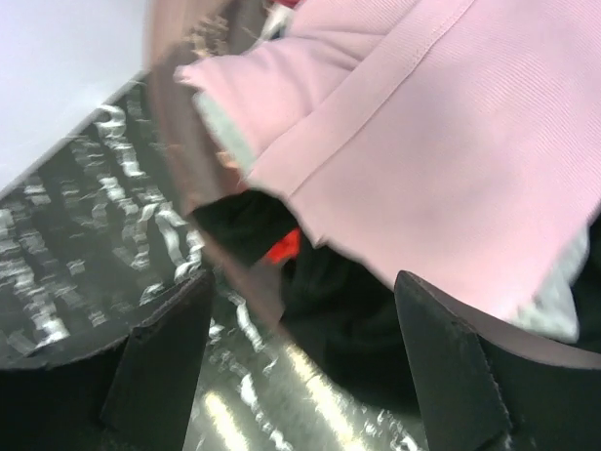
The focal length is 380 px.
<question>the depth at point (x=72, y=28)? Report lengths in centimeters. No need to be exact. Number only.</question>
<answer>32</answer>
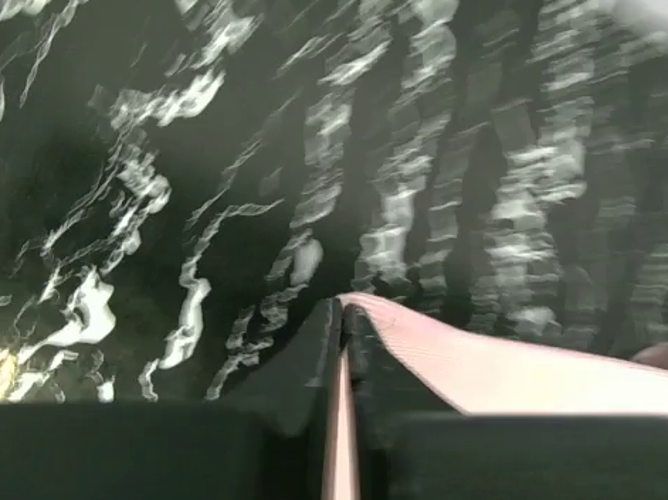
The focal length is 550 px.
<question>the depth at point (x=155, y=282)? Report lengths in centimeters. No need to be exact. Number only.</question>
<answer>32</answer>
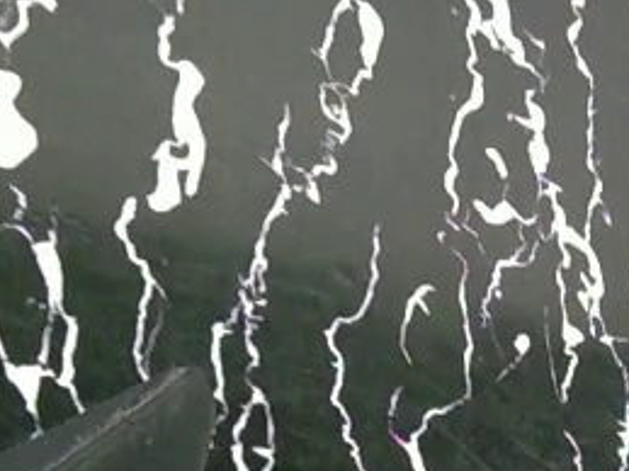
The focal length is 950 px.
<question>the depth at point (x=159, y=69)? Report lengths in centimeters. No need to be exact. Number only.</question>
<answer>30</answer>
